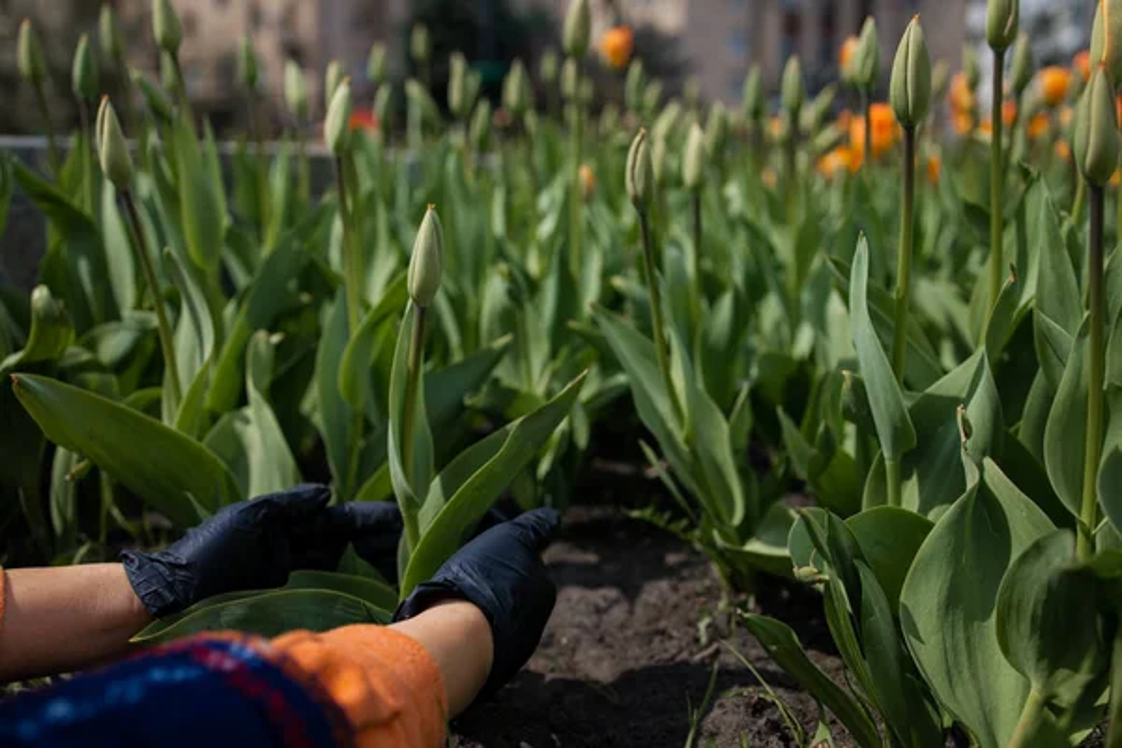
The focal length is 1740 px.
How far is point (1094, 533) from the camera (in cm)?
86.4
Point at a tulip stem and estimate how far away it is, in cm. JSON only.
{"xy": [1094, 376], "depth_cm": 83.6}
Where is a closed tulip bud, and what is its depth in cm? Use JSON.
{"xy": [1096, 129], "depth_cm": 78.9}
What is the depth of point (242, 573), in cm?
103.0
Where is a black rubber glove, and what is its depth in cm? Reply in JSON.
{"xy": [255, 546], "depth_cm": 103.2}
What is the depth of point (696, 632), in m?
1.189
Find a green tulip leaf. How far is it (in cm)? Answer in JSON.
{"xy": [131, 449], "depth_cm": 109.9}
